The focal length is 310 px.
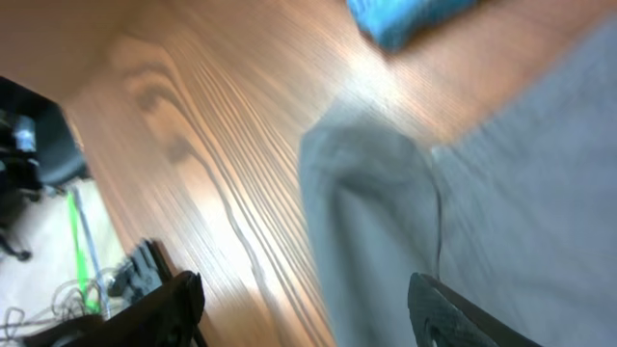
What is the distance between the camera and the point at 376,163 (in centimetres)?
33.5

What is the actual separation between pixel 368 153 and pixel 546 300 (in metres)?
0.199

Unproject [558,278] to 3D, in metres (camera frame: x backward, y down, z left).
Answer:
(-0.253, 0.086, -0.207)

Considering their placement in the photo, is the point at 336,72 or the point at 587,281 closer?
the point at 587,281

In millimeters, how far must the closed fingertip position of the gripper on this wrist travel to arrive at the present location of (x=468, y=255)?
242

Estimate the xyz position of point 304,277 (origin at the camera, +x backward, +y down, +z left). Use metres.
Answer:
(-0.338, 0.113, 0.001)

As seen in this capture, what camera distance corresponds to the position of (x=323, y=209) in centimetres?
34.7

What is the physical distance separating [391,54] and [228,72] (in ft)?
0.757

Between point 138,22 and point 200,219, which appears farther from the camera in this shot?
point 138,22

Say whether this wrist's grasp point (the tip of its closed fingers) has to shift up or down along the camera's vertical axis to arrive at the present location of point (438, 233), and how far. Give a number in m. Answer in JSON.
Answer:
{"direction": "down", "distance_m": 0.023}

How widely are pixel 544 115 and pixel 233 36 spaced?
40.3 centimetres

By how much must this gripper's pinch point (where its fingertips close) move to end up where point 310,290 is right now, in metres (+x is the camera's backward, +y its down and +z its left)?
(-0.237, 0.091, -0.006)

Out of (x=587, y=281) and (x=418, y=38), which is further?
(x=418, y=38)

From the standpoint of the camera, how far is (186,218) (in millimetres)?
421

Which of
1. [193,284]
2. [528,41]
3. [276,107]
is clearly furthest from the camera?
[276,107]

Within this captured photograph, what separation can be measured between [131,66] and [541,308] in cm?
65.8

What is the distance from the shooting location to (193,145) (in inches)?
17.63

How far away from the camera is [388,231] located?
0.314 meters

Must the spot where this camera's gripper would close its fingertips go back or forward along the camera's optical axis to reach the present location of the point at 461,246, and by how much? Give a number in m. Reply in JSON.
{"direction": "forward", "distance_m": 0.191}

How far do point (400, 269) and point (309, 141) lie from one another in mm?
173

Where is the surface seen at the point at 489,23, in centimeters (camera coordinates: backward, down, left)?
(-32.2, -15.5, -19.1)

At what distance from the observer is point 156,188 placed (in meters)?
0.457

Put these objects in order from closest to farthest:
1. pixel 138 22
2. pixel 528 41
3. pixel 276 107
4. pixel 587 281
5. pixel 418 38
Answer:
pixel 587 281
pixel 528 41
pixel 418 38
pixel 276 107
pixel 138 22

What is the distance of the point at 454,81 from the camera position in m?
0.323

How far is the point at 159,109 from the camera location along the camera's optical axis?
1.625ft

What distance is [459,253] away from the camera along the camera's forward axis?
11.21 inches

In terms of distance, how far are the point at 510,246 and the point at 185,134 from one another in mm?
420
